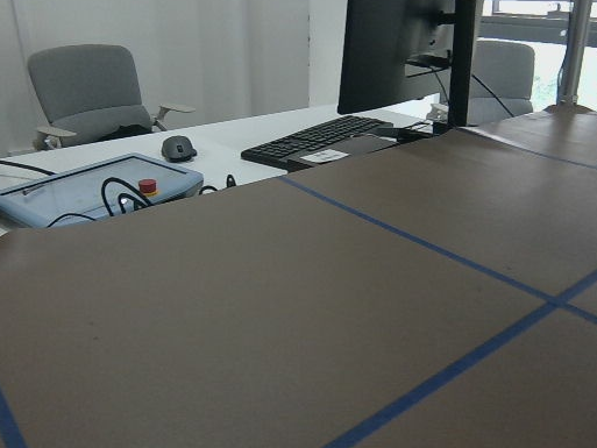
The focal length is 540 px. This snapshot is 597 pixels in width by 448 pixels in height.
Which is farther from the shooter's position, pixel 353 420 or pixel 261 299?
pixel 261 299

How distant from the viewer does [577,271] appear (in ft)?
1.669

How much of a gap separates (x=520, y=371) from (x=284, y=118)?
3.704ft

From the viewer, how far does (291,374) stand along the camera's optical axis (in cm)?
37.2

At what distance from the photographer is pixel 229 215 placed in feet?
2.027

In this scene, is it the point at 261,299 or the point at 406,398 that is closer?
the point at 406,398

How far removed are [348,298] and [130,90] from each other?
1766 mm

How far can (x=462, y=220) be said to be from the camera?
2.007ft

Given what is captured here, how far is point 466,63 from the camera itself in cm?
101.6

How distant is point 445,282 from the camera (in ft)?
1.599

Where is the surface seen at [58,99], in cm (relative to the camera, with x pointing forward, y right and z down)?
(178.9, -80.0, -41.6)

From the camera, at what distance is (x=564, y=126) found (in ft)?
3.313

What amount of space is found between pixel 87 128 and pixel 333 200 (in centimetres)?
145.0

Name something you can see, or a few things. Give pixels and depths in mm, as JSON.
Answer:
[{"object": "teach pendant", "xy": [87, 193], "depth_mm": 838}]

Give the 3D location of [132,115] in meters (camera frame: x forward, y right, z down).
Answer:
(1.984, -0.615, -0.400)

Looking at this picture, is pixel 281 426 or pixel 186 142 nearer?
pixel 281 426

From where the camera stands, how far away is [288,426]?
32.9 centimetres

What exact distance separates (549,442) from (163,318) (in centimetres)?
28.3
